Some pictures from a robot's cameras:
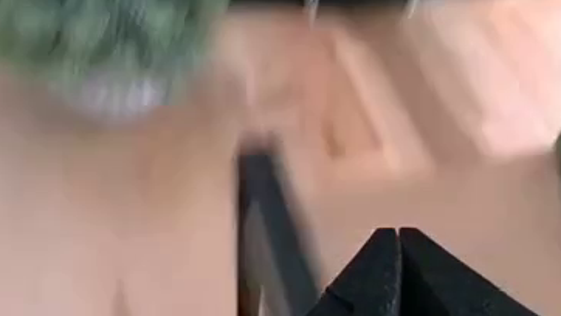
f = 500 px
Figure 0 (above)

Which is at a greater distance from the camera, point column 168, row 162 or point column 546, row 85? point column 546, row 85
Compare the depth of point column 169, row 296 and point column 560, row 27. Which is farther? point column 560, row 27
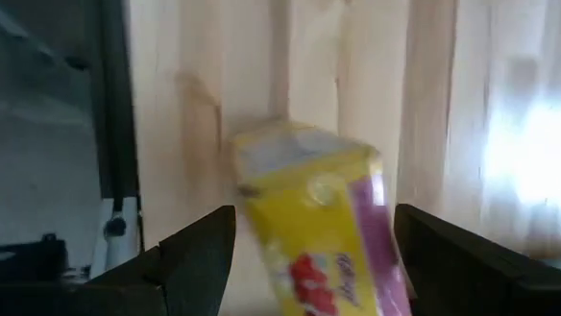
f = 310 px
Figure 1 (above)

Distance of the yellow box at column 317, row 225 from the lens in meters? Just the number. 0.096
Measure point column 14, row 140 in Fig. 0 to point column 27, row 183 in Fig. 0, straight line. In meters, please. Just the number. 0.038
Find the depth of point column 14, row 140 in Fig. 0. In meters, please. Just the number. 0.356
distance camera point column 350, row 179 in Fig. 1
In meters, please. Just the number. 0.095
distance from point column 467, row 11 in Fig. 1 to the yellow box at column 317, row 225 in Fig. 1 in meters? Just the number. 0.229
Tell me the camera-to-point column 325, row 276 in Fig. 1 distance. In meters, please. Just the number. 0.098
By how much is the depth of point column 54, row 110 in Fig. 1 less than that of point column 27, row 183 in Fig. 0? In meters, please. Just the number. 0.161
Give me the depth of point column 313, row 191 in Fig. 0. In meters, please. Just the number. 0.344
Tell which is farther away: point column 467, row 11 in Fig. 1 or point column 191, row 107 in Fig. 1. point column 467, row 11 in Fig. 1
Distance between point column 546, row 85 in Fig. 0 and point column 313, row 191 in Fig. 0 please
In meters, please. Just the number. 0.248
